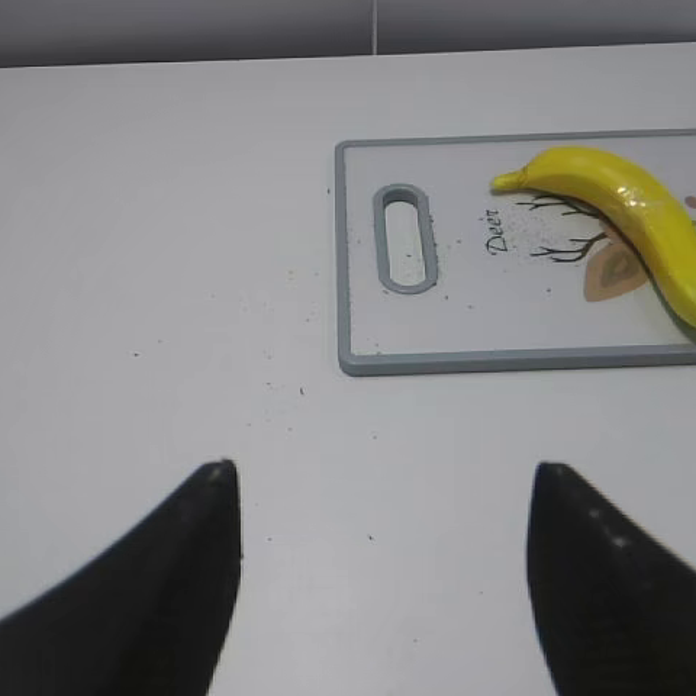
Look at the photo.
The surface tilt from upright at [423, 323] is 89 deg.
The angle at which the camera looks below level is 52 deg.
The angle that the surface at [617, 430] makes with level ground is 0 deg.
